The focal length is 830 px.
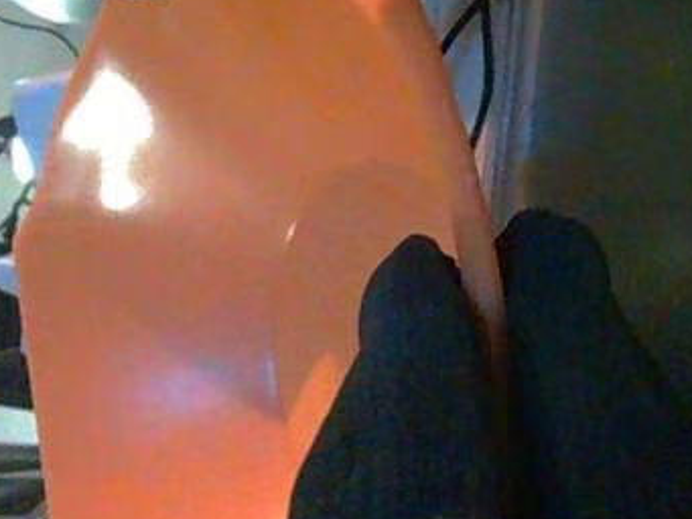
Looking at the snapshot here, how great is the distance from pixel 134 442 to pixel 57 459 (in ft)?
0.073

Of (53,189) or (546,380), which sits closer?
(546,380)

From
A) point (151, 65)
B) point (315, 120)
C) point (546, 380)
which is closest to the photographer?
point (546, 380)

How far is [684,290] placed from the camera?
40.3cm

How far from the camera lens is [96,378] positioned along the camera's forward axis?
0.247 meters

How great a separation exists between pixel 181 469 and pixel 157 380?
1.03 inches

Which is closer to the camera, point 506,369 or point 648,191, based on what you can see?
point 506,369

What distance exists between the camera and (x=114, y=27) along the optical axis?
0.204 m

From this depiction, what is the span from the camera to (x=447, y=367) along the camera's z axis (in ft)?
0.232

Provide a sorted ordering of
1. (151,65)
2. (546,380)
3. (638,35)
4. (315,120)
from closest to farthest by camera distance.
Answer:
(546,380), (315,120), (151,65), (638,35)

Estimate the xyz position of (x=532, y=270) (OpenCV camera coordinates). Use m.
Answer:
(0.019, 0.001, 0.083)

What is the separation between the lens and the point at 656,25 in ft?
1.368

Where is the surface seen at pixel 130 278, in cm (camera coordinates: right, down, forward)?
(-6.2, 0.6, 24.3)

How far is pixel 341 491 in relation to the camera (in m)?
0.063

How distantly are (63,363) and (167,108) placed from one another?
0.086 m

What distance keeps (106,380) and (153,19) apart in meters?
0.107

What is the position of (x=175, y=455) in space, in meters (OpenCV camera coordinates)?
(-0.048, 0.055, 0.239)

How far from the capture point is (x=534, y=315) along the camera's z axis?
7.7cm

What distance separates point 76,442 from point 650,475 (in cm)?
21.3

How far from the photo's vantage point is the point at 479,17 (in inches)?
19.56

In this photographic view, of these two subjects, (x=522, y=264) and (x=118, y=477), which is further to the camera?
(x=118, y=477)

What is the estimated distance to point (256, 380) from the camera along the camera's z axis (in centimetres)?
23.2
